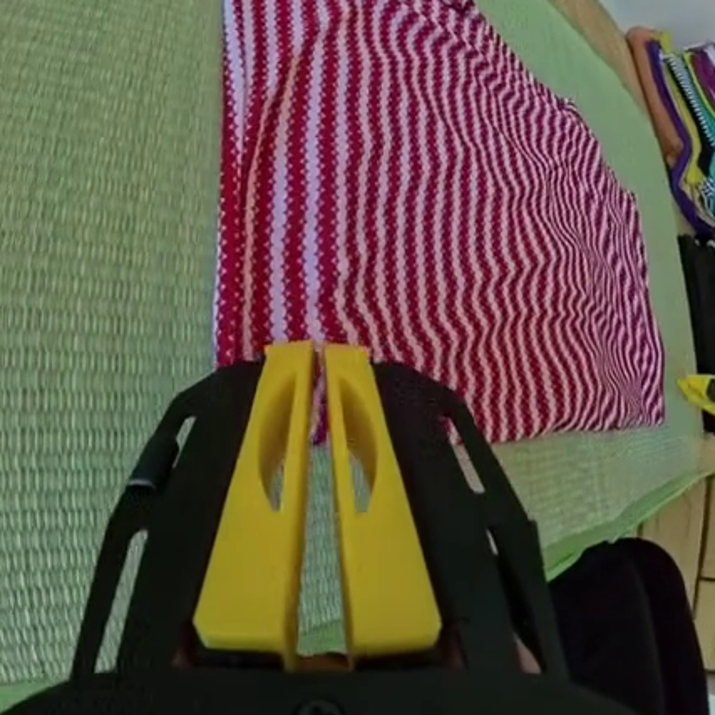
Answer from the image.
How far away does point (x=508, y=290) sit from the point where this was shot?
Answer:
358 millimetres.
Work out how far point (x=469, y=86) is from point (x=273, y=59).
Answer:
204 millimetres.
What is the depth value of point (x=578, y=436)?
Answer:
411 millimetres.
